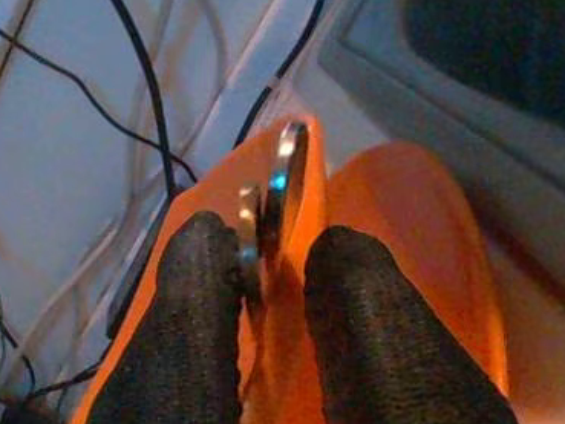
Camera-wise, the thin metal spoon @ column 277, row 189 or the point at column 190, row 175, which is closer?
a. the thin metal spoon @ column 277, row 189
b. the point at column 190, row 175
a
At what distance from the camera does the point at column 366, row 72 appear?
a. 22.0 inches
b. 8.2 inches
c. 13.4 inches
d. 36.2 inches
c
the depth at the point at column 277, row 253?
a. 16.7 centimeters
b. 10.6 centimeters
b
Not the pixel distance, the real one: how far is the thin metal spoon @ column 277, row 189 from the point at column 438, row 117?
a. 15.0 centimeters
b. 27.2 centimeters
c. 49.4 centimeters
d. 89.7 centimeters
a
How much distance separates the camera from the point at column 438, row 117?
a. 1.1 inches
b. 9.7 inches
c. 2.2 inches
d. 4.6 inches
b
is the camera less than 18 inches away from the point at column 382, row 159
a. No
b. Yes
b
